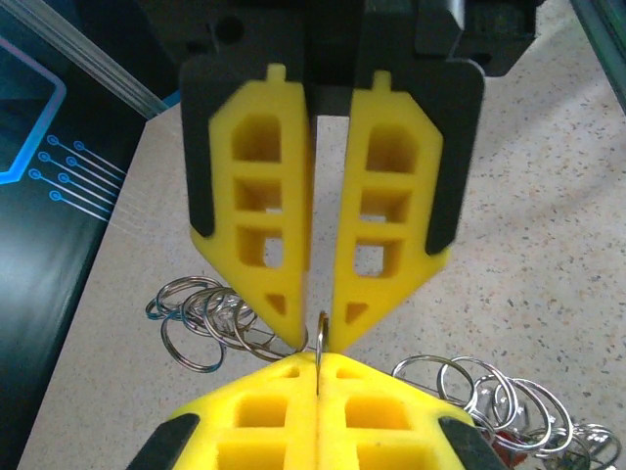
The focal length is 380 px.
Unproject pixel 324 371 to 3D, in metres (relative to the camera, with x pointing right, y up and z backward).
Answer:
(0.002, -0.028, -0.079)

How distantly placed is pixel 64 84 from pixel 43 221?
0.263 meters

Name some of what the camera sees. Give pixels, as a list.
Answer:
- keyring (321, 328)

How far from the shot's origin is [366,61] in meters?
0.073

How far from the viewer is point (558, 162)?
0.911 feet

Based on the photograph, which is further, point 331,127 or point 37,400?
point 37,400

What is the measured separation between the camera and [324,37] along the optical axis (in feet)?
0.269

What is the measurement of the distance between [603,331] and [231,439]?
24.4cm

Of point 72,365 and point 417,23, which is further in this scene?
point 72,365

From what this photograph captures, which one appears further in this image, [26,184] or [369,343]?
[26,184]

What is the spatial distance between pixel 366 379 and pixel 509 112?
318 millimetres

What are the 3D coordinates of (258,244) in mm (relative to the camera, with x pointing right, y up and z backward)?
(-13, -2, -92)

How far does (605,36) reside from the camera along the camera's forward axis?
303 millimetres

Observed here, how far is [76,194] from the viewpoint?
0.657 m

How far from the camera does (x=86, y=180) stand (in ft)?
2.216

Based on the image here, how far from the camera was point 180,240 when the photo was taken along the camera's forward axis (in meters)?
0.513

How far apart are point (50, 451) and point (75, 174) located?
0.433 m

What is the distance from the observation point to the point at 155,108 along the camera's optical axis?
2.629 ft
